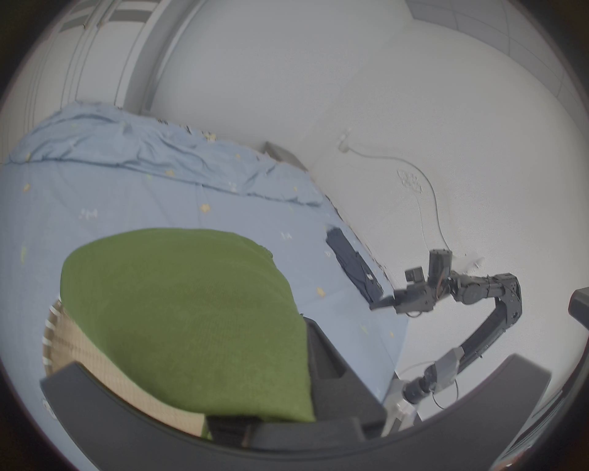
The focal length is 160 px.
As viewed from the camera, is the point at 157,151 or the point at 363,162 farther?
the point at 363,162

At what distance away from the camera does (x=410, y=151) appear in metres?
0.88

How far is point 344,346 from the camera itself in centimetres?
40.8

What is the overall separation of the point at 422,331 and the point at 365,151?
1.38 metres

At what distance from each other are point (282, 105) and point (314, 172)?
0.73 m

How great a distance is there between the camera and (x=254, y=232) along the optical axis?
513 millimetres

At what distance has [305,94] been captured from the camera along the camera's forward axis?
124.4 centimetres

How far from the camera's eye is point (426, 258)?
2.693 ft

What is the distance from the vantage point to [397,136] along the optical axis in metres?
0.94

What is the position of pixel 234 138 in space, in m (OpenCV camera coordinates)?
(-0.571, -0.937, 1.333)

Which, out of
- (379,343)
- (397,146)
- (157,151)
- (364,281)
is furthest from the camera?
(397,146)

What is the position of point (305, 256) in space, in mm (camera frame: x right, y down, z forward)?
(44, 78, 600)

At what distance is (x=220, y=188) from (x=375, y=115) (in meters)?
1.36

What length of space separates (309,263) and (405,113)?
1.34 metres

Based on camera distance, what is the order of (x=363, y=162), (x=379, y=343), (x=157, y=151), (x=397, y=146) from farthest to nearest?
(x=363, y=162), (x=397, y=146), (x=379, y=343), (x=157, y=151)

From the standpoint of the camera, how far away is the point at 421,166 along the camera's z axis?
83.8 centimetres

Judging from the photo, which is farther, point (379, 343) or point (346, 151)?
point (346, 151)

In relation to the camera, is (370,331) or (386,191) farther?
(386,191)

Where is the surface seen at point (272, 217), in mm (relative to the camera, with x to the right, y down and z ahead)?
(-88, -72, 634)

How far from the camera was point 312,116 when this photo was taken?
4.836ft

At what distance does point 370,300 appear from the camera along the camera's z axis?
0.65 m

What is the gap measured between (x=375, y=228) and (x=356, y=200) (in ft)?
0.88

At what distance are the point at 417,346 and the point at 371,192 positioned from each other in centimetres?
113.6
